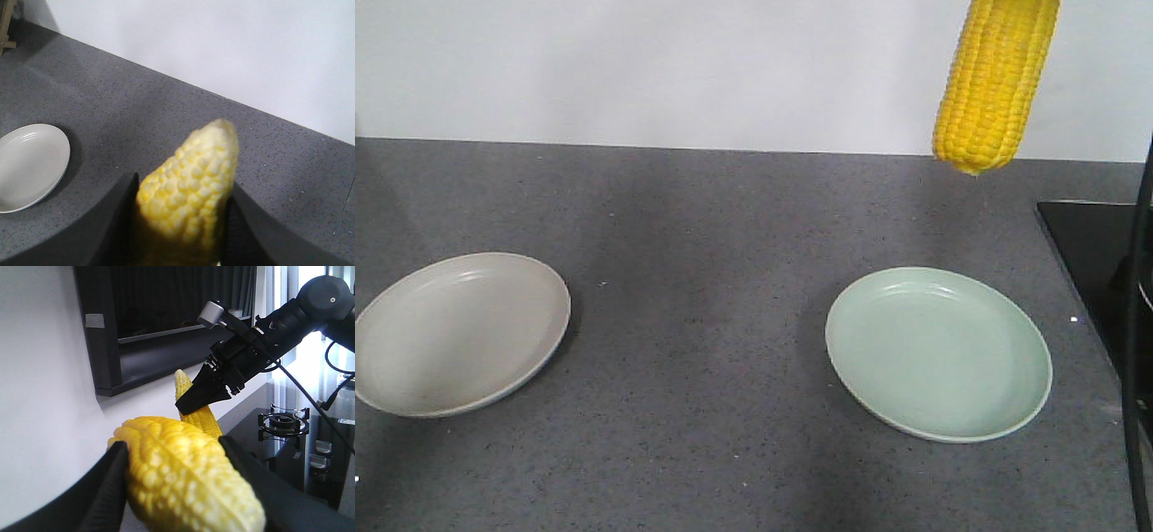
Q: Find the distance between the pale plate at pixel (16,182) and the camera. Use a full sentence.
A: The distance between the lens and the pale plate at pixel (16,182) is 56.1 cm.
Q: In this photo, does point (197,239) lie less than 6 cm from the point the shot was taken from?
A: No
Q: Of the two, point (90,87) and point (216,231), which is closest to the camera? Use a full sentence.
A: Of point (90,87) and point (216,231), the one in front from the camera's view is point (216,231).
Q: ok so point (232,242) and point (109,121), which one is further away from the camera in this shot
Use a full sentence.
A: Of point (232,242) and point (109,121), the one with the larger depth is point (109,121).
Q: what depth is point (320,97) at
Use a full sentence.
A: Looking through the camera, point (320,97) is about 47.0 cm away.
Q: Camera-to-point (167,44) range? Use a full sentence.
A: The z-distance from the camera to point (167,44) is 60.1 cm.
